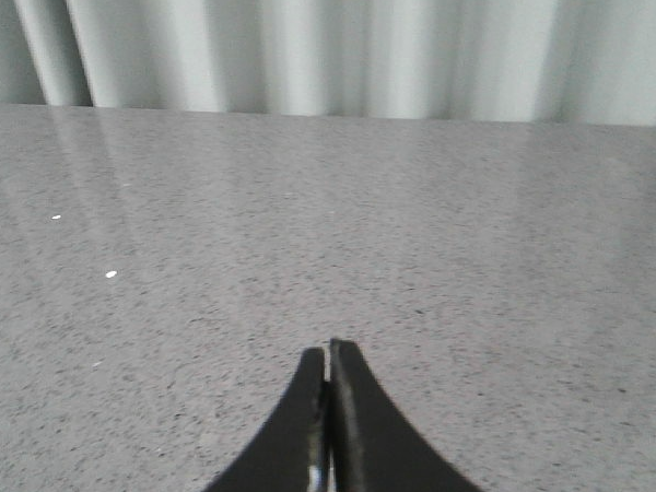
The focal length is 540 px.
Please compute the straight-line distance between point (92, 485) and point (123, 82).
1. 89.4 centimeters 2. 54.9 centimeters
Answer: 2.
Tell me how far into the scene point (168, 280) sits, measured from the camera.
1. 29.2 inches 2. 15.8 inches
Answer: 2.
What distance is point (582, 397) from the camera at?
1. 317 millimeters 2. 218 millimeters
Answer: 1.
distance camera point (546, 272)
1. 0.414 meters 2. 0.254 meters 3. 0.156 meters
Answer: 1.
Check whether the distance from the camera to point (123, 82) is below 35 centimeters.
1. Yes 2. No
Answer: 2.
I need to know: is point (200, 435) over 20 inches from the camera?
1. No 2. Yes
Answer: 1.
